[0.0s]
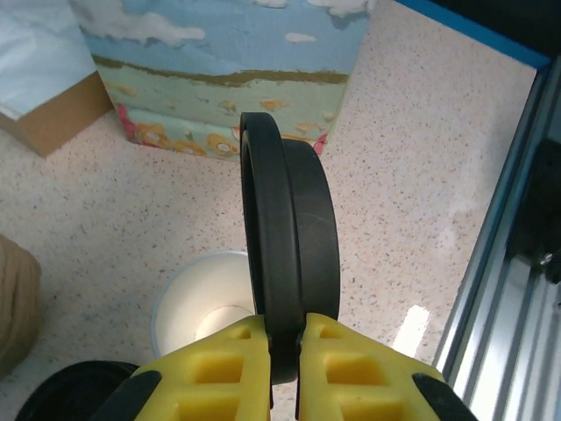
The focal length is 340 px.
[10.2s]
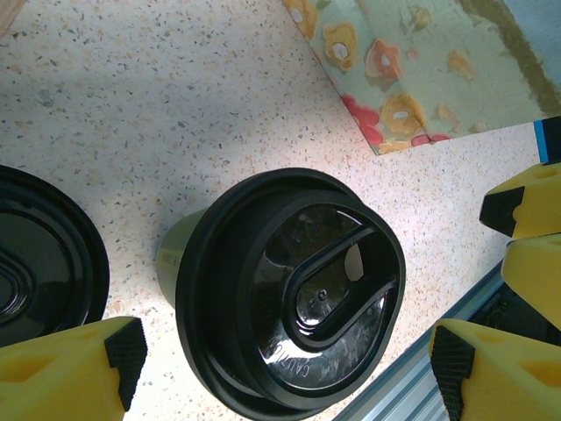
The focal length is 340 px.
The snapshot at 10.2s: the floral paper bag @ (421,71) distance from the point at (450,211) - 8.4 inches
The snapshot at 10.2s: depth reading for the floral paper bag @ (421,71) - 9.3 inches
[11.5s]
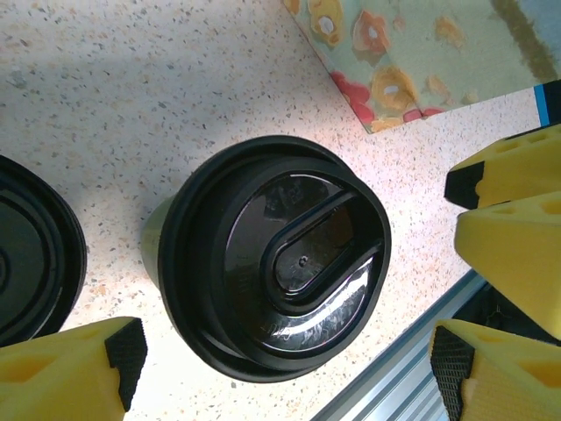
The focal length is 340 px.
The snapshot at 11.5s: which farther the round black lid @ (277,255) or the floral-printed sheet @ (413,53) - the floral-printed sheet
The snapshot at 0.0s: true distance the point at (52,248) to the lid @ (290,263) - 12.7 inches
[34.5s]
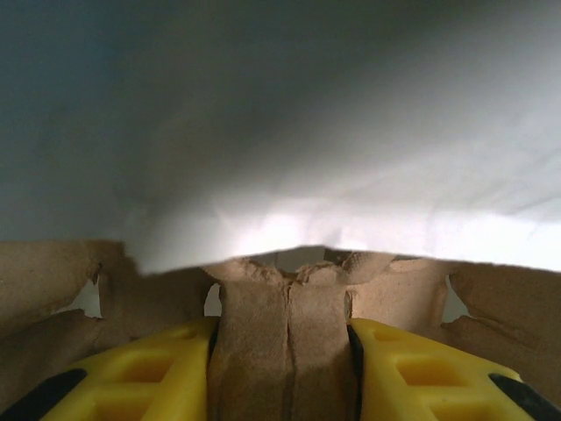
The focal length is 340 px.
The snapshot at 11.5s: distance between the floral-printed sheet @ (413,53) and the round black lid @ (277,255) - 7.6 inches
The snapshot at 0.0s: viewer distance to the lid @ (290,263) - 3.0 inches
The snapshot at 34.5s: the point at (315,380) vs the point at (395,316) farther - the point at (395,316)
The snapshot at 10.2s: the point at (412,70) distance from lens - 9.5 inches
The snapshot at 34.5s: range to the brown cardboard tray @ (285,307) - 2.7 inches
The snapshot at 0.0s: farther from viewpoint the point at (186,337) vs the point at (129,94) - the point at (129,94)
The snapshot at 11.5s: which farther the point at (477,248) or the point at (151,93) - the point at (151,93)
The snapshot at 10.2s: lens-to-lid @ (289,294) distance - 4.3 inches
